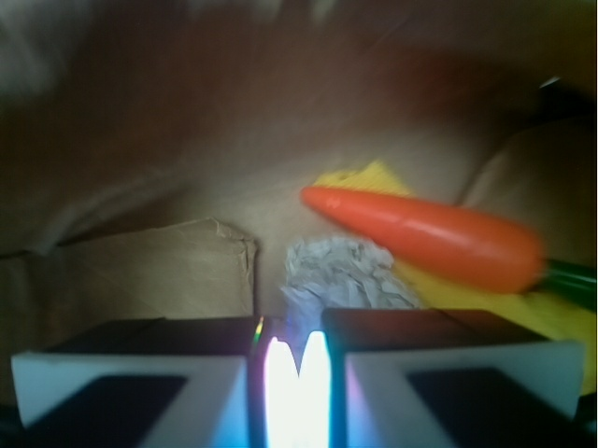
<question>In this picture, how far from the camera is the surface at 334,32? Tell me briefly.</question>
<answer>I'd say 9.4 centimetres.</answer>
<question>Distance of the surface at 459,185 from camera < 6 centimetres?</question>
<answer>No.</answer>
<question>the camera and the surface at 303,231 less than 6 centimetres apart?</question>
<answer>No.</answer>
